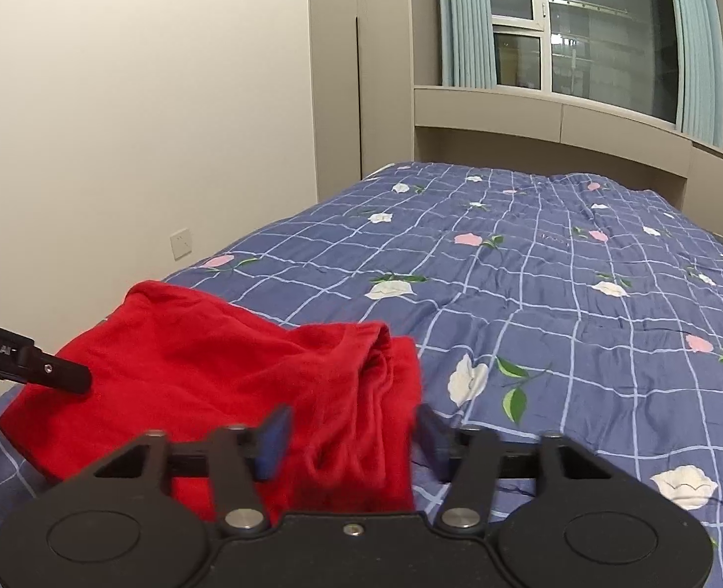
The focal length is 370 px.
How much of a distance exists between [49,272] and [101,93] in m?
0.56

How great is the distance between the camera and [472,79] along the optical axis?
1716 mm

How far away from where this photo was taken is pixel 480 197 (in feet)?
2.49

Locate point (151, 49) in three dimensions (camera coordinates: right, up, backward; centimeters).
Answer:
(-68.4, 83.3, -88.4)

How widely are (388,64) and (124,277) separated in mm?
1438

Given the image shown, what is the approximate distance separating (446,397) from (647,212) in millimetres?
893

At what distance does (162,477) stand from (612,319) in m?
0.41

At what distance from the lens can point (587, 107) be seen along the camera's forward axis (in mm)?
1225

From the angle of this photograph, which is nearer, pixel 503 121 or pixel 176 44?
pixel 176 44

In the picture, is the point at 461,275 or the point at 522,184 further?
the point at 522,184

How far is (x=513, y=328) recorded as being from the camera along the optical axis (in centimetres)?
31.5

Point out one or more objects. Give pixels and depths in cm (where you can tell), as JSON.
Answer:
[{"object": "pants", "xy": [231, 372], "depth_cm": 22.3}, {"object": "window ledge", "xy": [546, 115]}]

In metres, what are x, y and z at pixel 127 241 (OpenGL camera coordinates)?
(-0.750, 0.182, -1.014)

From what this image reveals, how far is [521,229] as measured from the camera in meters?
0.58

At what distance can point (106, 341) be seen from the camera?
221 millimetres

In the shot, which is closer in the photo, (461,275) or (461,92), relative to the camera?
(461,275)

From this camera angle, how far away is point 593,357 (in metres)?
0.28

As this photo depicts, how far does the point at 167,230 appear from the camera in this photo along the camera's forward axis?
1.15m
